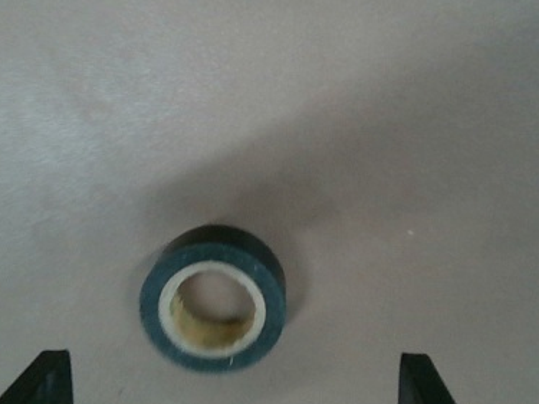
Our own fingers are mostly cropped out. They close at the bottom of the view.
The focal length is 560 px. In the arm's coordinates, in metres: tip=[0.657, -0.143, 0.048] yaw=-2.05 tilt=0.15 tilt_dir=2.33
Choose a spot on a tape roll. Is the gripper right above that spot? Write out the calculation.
Tape roll: at (214, 298)
Where the gripper would land: (245, 332)
Gap right in the image ≈ -0.014 m
Gap up in the image ≈ 0.006 m
Image right, in the arm's axes = (cos(yaw), sin(yaw)) = (cos(-2.05), sin(-2.05)) = (-0.461, -0.887)
Image up, in the arm's axes = (-sin(yaw), cos(yaw)) = (0.887, -0.461)
Move = gap right · image right + gap up · image up = -0.014 · (-0.461, -0.887) + 0.006 · (0.887, -0.461) = (0.012, 0.010) m
Target = tip + move = (0.657, -0.143) + (0.012, 0.010) = (0.669, -0.133) m
Distance to move = √(0.012² + 0.010²) = 0.016 m
Lined up (within 0.02 m)? 0.016 < 0.02, so yes
